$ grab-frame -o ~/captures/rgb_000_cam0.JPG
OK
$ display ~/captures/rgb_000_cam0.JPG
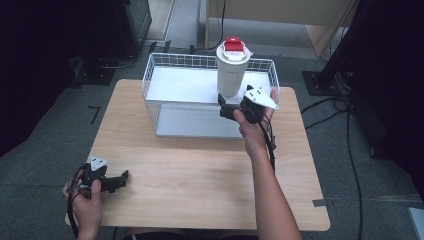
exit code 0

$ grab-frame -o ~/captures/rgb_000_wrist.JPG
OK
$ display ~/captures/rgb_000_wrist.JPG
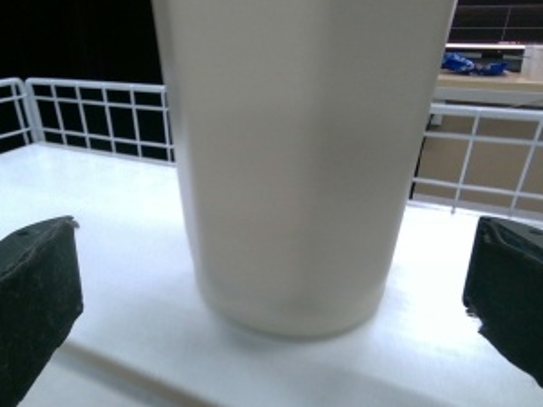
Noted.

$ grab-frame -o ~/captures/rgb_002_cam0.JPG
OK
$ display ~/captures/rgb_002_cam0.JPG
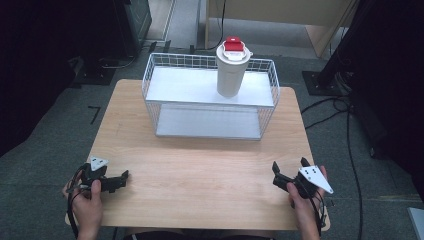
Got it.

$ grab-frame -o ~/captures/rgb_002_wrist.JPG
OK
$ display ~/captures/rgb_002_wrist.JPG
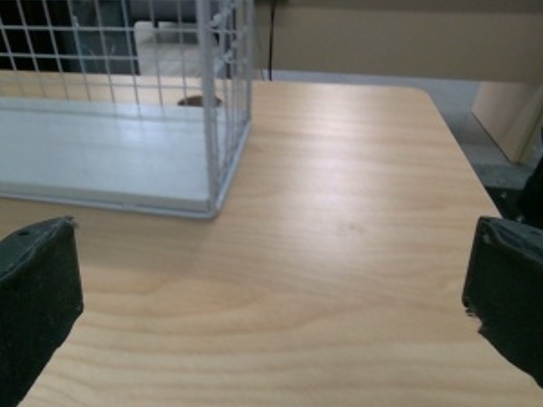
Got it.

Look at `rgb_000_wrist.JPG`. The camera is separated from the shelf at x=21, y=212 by 8 in.
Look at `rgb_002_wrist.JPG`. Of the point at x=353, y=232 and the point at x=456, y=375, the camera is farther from the point at x=353, y=232.
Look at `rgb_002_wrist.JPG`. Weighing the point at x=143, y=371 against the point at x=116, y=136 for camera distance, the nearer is the point at x=143, y=371.
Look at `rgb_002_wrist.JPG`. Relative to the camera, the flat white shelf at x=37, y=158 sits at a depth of 11 in.
